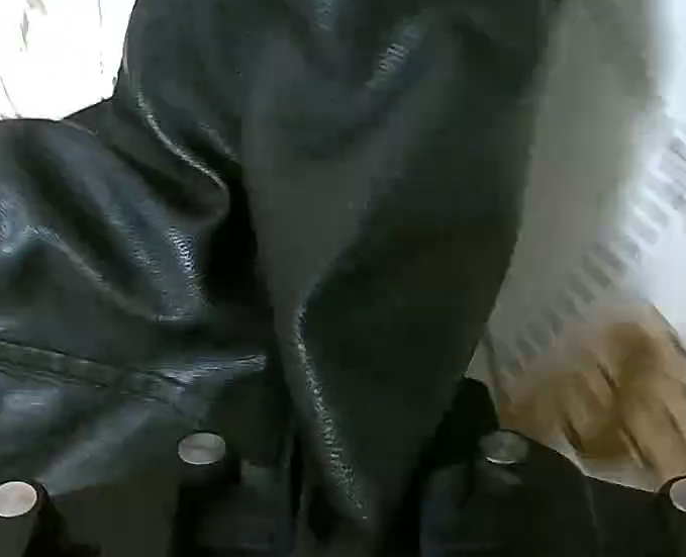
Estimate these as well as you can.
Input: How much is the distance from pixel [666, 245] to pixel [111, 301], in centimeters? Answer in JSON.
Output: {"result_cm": 10.1}
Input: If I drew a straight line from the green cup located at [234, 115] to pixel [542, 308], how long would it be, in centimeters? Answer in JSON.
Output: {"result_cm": null}
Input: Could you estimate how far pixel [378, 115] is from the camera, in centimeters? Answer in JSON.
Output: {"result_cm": 8.4}
